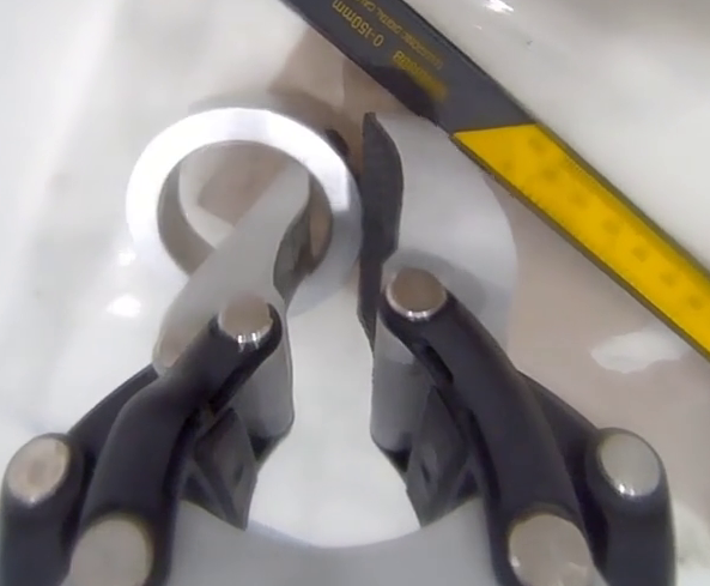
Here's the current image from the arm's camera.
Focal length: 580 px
What's the depth of the spot at pixel (0, 520) in this frame? No need to be exact. Spell it out. -> seven centimetres
How far away does the yellow-scaled caliper at pixel (587, 206) sit from the point where this was shot? No need to be exact. Spell it out. -> thirteen centimetres
Verify: the spot at pixel (398, 363) has smaller depth from the camera than the spot at pixel (4, 264). -> yes
Camera-wise, the spot at pixel (556, 47) or the spot at pixel (705, 574), which is closer? -> the spot at pixel (556, 47)
